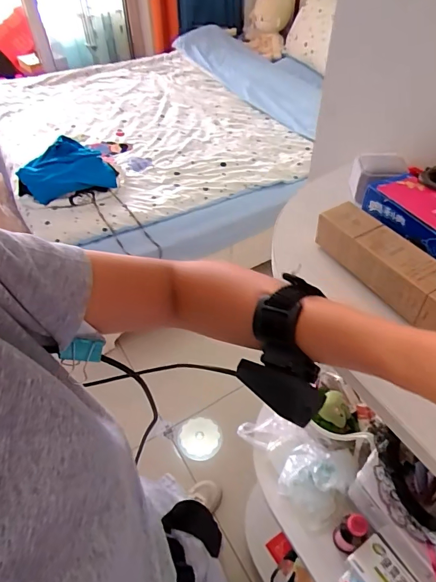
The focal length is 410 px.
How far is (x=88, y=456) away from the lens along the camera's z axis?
0.252 m

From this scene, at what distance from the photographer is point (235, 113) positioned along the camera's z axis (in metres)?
2.151

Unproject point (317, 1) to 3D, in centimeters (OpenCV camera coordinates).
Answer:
(54.9, -158.9, 223.6)

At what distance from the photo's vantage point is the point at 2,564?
18.3cm

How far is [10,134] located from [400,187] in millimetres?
2065

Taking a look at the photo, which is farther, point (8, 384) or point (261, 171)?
point (261, 171)

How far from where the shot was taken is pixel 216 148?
6.123 ft

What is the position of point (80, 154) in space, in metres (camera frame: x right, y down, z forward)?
(-0.528, -0.526, 1.567)

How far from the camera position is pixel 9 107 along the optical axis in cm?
209.5

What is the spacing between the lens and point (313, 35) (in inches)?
90.64

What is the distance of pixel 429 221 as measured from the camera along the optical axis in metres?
0.371

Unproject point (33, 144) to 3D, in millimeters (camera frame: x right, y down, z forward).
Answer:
(-893, -709, 1968)

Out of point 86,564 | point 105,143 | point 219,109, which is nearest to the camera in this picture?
point 86,564

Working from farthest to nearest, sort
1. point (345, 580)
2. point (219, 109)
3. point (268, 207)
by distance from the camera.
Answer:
point (219, 109) > point (268, 207) > point (345, 580)

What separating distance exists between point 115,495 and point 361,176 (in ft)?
1.334

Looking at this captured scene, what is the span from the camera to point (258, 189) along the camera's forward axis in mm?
1643

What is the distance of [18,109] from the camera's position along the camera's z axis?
6.733 ft

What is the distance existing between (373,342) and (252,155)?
1708 mm

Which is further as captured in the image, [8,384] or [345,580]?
[345,580]

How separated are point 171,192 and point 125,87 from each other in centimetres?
118.6

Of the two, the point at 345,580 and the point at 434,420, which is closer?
the point at 434,420

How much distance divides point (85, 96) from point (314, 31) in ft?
4.383

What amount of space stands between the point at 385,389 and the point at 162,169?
5.278 ft
